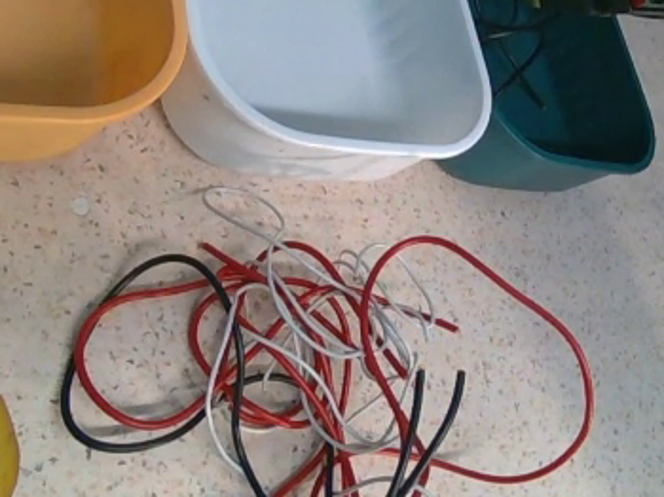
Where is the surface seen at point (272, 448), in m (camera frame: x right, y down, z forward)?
(-0.024, 0.082, 0.316)

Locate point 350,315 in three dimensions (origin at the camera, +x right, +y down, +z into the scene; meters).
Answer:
(0.009, 0.031, 0.359)

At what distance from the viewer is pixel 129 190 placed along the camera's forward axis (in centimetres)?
31.6

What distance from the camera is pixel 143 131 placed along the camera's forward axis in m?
0.328

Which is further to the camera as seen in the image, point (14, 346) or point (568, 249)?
point (568, 249)

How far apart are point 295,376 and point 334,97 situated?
0.162 meters

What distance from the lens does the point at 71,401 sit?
27.8cm

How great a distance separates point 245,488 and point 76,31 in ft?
0.671

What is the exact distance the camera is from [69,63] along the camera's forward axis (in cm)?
31.3

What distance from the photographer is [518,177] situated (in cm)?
41.8

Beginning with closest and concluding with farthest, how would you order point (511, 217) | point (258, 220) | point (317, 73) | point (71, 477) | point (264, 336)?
point (71, 477)
point (264, 336)
point (258, 220)
point (317, 73)
point (511, 217)

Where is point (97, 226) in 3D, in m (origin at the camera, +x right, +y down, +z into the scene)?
(-0.094, -0.009, 0.304)

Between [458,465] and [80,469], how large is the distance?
0.588 feet

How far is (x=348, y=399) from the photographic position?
33.7 cm

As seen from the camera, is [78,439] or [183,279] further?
[183,279]

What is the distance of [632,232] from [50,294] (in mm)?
405

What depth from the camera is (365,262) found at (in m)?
0.374

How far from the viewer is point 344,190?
384mm

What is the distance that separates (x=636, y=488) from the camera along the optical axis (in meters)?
0.435

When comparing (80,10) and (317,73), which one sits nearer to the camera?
(80,10)

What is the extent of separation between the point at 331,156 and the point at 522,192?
7.84 inches

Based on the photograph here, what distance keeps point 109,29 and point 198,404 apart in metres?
0.163

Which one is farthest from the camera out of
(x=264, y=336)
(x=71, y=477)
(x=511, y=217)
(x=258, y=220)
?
(x=511, y=217)
